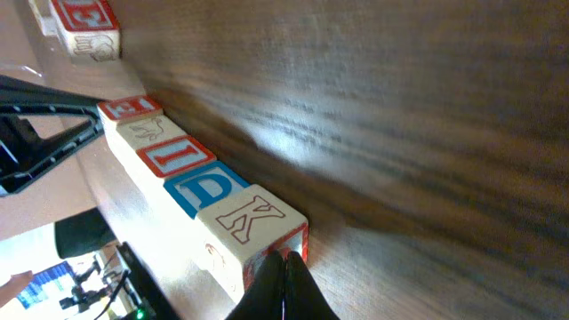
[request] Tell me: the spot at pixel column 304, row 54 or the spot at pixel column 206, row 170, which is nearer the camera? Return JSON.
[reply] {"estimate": "spot at pixel column 304, row 54"}
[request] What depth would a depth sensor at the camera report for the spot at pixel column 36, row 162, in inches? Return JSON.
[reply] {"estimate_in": 7.1}
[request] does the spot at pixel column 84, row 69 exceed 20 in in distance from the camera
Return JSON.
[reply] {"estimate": false}
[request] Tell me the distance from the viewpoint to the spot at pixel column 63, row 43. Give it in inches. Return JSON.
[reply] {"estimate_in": 7.3}
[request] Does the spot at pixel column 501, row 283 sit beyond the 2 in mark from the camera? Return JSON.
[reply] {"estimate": true}
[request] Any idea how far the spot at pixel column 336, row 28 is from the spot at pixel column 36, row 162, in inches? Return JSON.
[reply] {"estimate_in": 8.0}
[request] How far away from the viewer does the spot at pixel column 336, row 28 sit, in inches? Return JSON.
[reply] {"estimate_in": 2.8}
